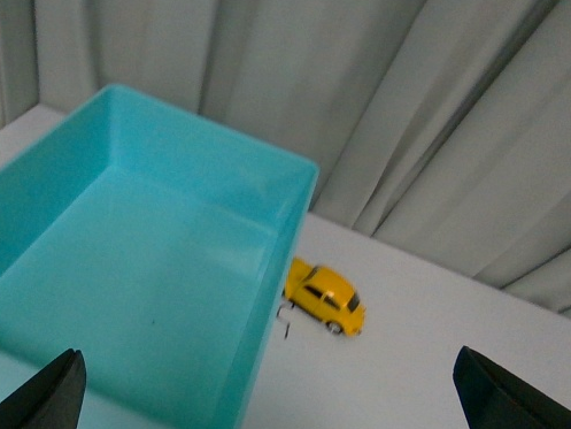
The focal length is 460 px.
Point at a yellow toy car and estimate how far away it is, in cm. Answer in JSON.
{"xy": [317, 289], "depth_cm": 45.1}
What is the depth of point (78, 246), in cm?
45.7
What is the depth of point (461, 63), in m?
0.414
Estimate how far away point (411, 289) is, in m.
0.536
